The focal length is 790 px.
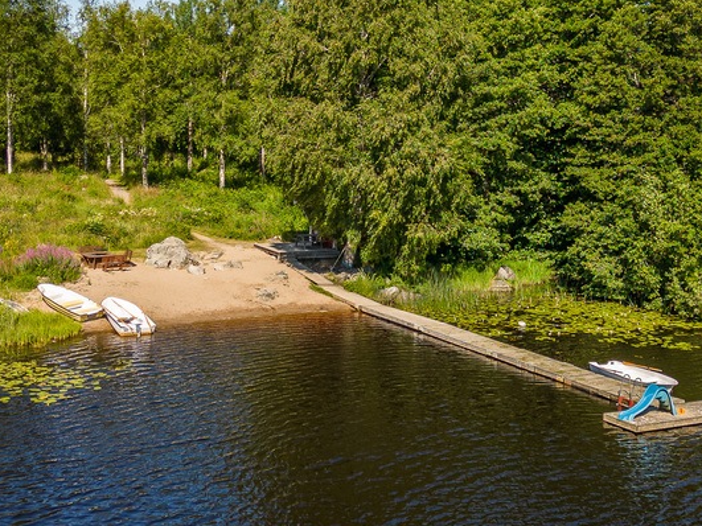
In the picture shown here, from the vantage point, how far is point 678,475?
1927 centimetres

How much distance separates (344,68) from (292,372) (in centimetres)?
2076

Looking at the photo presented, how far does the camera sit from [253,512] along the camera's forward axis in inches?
706

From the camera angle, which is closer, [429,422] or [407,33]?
[429,422]

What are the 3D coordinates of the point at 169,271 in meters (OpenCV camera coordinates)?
(-10.52, 0.46, 47.37)

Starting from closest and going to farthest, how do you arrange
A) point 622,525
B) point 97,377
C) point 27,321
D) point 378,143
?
point 622,525 → point 97,377 → point 27,321 → point 378,143

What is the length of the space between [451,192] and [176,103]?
37.5 meters

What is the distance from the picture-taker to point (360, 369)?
3005 cm

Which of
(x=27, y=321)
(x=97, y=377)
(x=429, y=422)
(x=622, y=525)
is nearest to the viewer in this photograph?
(x=622, y=525)

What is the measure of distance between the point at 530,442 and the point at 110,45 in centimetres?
6911

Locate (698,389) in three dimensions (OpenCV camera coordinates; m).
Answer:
(11.83, 4.28, 26.12)

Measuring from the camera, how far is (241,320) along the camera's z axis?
40.2m

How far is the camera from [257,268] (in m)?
49.5

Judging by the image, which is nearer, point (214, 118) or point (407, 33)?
point (407, 33)

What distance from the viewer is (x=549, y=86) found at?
47268 mm

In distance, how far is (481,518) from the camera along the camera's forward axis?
17213 mm

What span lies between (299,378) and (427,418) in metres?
6.28

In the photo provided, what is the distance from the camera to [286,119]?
44.5 m

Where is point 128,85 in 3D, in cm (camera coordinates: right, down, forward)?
(-1937, -1571, 7074)

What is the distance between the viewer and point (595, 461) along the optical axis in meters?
20.3

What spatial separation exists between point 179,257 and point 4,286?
35.0ft

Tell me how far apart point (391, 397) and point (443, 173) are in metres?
19.1
